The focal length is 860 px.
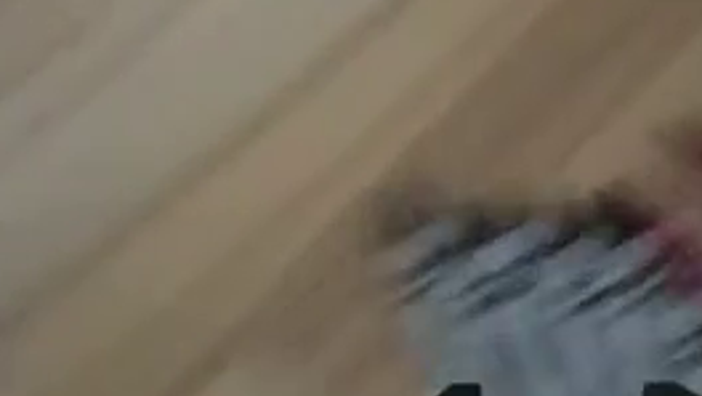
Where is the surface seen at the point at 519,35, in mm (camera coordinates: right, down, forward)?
(36, -34, 181)

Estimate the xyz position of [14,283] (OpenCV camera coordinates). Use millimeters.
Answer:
(-59, 16, 165)

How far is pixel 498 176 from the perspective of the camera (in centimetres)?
16.7

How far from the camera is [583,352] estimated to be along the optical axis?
0.144 metres

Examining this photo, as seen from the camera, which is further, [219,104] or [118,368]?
[219,104]

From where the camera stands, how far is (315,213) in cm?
16.6

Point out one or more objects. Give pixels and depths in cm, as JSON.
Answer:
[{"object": "grey crayons", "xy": [549, 344], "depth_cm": 14.5}]

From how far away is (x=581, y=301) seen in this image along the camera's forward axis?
149mm

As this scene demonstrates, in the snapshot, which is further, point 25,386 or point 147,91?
point 147,91

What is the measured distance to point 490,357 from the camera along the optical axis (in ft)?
0.475

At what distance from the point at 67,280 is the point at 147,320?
0.017m

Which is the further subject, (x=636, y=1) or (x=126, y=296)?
(x=636, y=1)

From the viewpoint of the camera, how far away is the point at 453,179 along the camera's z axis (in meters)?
0.167

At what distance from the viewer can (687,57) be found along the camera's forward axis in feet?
0.577

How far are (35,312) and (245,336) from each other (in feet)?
0.122

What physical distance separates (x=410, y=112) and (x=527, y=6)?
36 millimetres

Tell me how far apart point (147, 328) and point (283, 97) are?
0.171 feet

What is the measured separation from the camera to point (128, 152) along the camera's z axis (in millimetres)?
175
